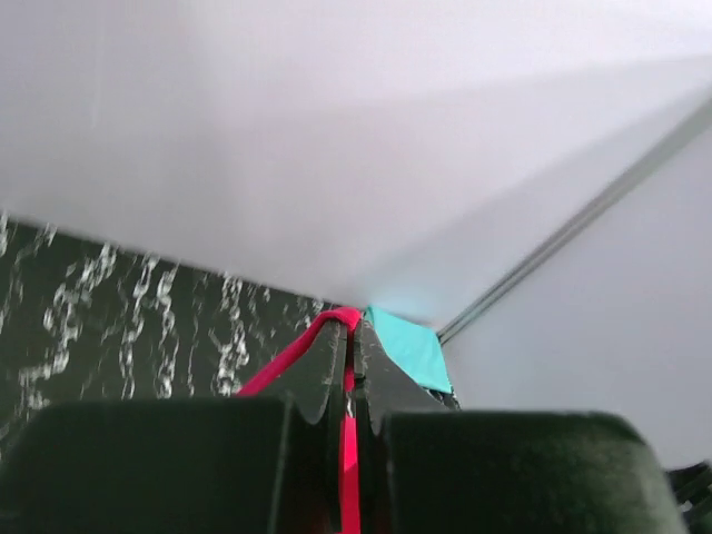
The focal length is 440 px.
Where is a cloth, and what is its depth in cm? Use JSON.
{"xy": [412, 344], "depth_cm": 110.6}
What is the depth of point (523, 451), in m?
0.032
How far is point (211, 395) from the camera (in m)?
0.721
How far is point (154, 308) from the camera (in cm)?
76.8
